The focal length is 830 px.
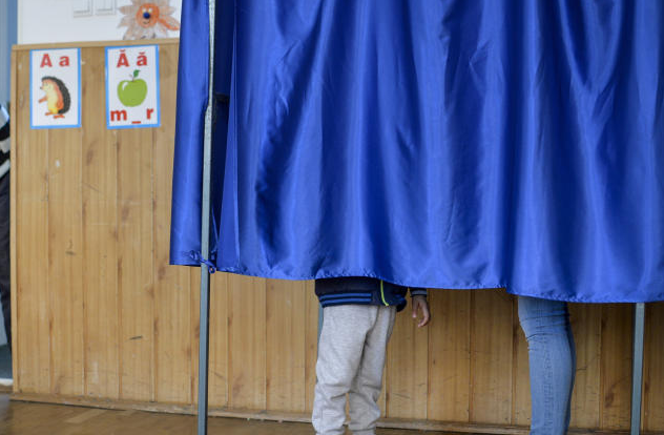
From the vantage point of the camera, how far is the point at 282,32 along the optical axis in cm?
204

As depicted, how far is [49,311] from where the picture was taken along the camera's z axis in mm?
3090

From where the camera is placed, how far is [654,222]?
184 centimetres

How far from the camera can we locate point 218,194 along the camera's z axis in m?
2.13

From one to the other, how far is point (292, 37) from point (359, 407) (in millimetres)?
1001

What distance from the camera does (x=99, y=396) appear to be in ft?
10.0

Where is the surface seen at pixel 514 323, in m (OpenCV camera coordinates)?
(0.59, 0.34, 2.72)

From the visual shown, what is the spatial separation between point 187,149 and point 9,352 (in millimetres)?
2776

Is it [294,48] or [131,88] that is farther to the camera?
[131,88]

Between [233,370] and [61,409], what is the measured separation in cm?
67

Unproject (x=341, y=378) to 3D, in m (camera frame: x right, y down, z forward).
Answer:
(0.02, 0.41, 2.12)

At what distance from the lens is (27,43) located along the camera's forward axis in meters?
3.10

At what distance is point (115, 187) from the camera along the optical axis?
301cm

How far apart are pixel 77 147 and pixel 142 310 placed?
65 centimetres

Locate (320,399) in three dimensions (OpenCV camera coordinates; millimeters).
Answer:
(-29, 475, 2157)

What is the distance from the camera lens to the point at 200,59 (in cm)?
205

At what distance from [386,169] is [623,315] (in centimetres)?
113

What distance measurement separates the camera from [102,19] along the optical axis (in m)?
3.02

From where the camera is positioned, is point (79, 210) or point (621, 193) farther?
point (79, 210)

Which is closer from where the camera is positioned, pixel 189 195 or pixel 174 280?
pixel 189 195

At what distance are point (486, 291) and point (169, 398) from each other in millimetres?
1201
